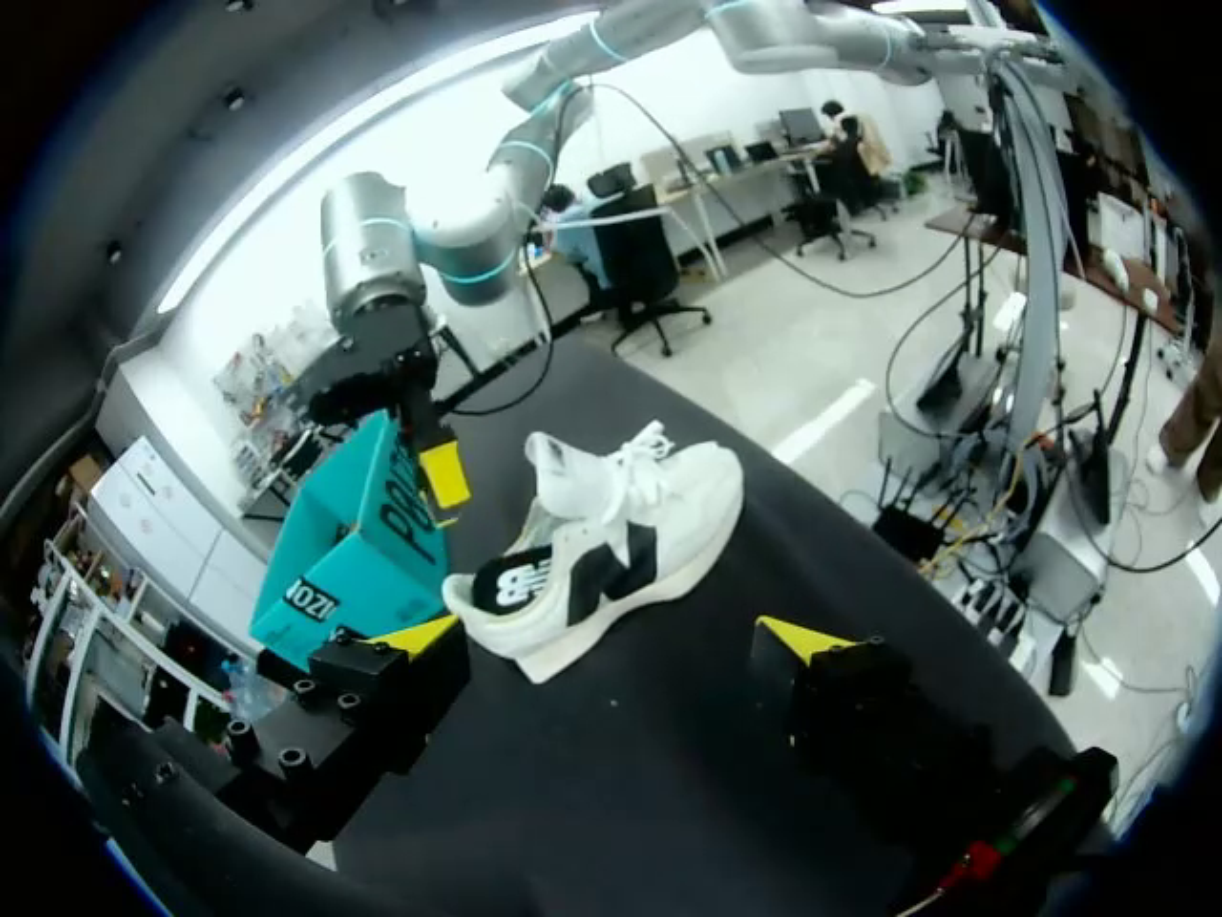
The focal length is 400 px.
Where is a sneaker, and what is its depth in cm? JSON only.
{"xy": [631, 526], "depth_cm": 32.7}
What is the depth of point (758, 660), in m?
0.095
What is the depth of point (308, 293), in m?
2.225
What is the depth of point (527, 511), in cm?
52.1
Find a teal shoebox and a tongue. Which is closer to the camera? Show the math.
Teal shoebox: at (358, 564), depth ~ 37.4 cm
Tongue: at (575, 478), depth ~ 29.6 cm
Compare the depths: 29.6 < 37.4
Closer to the camera: tongue
